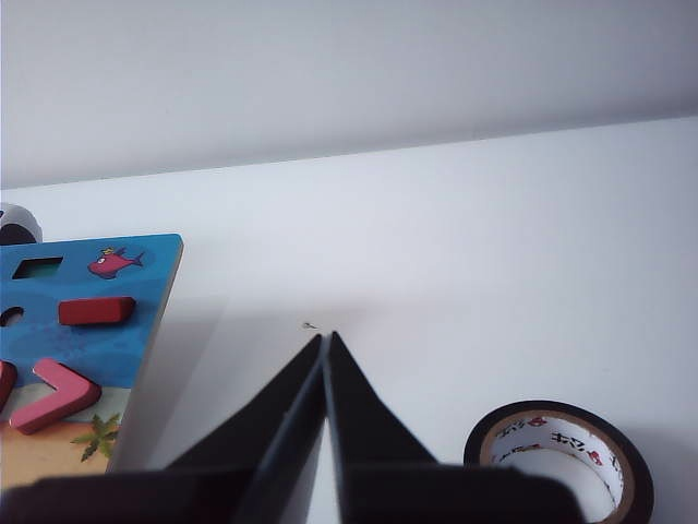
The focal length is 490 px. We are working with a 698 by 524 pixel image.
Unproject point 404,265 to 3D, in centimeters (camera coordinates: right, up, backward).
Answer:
(3.5, -0.4, -35.4)

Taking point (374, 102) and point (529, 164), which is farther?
point (374, 102)

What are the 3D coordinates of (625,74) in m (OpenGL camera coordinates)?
(0.288, 0.197, -0.531)

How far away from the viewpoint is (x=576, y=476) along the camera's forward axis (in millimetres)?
203

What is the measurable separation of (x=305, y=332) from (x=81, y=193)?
36.9cm

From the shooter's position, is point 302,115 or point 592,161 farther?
point 302,115

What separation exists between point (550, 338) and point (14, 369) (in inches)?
10.83

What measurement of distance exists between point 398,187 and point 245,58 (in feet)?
0.724

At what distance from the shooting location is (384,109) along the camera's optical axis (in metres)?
0.553

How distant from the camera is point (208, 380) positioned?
27.5cm

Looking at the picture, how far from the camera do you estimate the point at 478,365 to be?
26.7cm

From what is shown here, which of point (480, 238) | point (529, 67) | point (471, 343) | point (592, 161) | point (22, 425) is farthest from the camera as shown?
point (529, 67)

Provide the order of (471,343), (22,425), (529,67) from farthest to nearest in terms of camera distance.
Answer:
(529,67) → (471,343) → (22,425)

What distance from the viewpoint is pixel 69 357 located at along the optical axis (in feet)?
0.785

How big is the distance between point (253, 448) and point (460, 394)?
0.652 ft

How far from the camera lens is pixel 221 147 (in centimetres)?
58.0

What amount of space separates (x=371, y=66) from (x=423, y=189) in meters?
0.162

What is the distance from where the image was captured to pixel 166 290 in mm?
262

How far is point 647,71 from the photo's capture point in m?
0.529

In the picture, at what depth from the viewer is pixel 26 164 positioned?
1.957 ft

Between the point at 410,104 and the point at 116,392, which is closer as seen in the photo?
the point at 116,392

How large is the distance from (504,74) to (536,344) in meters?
0.358

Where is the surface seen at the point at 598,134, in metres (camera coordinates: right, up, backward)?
(0.260, 0.134, -0.534)
